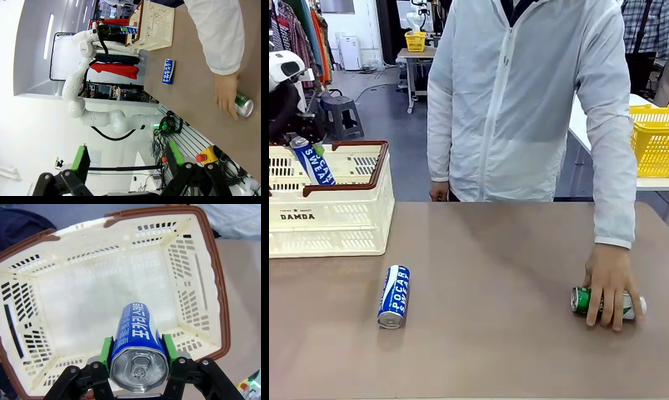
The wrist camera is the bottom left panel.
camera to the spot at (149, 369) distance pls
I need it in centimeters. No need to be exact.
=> 11
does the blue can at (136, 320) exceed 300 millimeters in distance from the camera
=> no
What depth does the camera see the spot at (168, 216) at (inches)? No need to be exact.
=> 8
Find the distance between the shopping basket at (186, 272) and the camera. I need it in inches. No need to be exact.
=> 12
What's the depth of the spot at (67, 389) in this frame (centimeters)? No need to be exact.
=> 8
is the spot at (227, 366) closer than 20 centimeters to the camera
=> no
